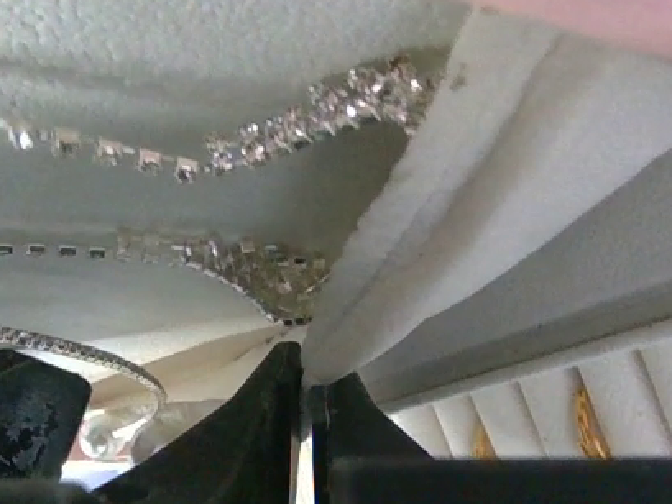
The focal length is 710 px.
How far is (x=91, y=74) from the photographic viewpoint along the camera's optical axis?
0.236 feet

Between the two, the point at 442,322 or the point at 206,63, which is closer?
the point at 206,63

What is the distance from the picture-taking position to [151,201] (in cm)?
9.6

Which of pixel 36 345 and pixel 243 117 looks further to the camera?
pixel 36 345

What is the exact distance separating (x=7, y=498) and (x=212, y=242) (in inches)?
3.00

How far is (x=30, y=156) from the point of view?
0.268 feet

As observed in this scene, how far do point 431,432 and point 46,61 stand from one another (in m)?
0.12

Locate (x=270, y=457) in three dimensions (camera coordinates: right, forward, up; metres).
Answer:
(-0.009, 0.095, -0.028)

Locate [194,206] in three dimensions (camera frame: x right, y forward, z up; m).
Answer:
(-0.020, 0.099, 0.006)

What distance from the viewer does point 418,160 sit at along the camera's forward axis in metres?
0.09

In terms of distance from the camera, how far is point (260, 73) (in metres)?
0.08

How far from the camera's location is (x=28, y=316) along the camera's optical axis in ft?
0.42

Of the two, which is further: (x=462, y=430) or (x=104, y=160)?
(x=462, y=430)

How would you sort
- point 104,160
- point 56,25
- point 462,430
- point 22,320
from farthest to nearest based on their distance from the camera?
point 462,430 > point 22,320 > point 104,160 > point 56,25

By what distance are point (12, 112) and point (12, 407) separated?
76mm

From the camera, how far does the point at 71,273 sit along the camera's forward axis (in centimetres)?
11.0

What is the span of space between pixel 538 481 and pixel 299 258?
86mm

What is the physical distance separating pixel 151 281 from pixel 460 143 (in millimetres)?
56

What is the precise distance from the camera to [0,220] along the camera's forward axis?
0.09 meters

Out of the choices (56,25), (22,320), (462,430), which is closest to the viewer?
(56,25)

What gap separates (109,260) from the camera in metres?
0.11

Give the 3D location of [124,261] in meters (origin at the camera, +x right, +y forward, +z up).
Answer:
(-0.032, 0.109, -0.002)

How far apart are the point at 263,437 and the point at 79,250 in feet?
0.12
